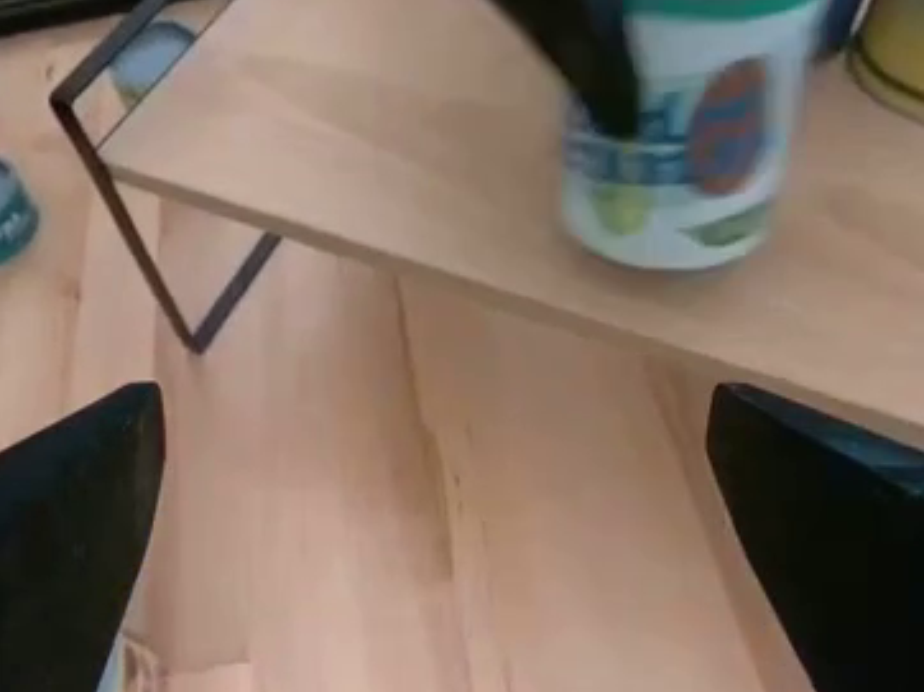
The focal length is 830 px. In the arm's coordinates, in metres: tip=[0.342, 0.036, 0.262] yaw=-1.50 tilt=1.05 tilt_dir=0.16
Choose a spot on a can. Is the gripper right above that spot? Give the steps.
Can: pixel (687, 82)
Spot straight below the gripper: below the picture
Offset right in the picture ≈ 0.060 m
Offset up in the picture ≈ 0.105 m
Picture right, in the arm's axes = (cos(yaw), sin(yaw)) = (cos(-1.50), sin(-1.50)) = (0.071, -0.997)
Picture up, in the arm's axes = (-sin(yaw), cos(yaw)) = (0.997, 0.071)
Move = offset right * picture right + offset up * picture up = 0.060 * (0.071, -0.997) + 0.105 * (0.997, 0.071) = (0.109, -0.052) m
New position = tip + move = (0.342, 0.036) + (0.109, -0.052) = (0.451, -0.016) m
Length of the move = sqrt(0.109^2 + (-0.052)^2) = 0.121 m
Lined up (within 0.02 m)? 0.121 >= 0.02, so no
